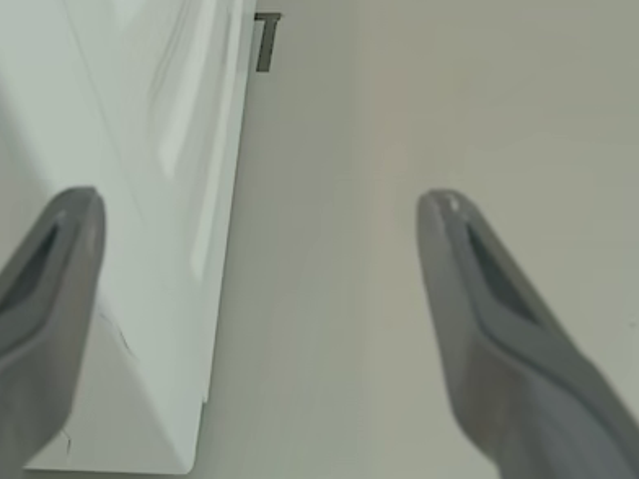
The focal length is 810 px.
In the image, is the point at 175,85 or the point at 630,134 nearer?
the point at 175,85

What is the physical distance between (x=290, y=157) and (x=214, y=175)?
0.388 feet

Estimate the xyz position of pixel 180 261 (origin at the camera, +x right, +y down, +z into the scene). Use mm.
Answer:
(-70, 11, 402)

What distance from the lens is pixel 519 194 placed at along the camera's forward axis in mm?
575

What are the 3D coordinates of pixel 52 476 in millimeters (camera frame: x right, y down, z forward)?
(-152, 135, 460)

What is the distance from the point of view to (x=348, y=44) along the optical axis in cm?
67.7

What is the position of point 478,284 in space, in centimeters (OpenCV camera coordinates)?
(1.7, 0.5, 9.2)

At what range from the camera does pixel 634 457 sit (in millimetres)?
75

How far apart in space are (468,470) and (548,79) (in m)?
0.326

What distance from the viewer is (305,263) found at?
544mm

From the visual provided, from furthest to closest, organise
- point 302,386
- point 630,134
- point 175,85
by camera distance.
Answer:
1. point 630,134
2. point 302,386
3. point 175,85

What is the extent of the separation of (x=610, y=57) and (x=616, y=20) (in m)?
0.050

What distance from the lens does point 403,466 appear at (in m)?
0.463

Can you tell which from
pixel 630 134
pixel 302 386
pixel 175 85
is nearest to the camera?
pixel 175 85

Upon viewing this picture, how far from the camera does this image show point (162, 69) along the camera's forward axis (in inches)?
14.32

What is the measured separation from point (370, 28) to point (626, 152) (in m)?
0.230

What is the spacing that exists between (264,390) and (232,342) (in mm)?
38

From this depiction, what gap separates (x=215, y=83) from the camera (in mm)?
489

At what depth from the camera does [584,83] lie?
25.21 inches

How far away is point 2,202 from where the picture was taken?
24.3 centimetres

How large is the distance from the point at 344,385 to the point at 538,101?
0.283m
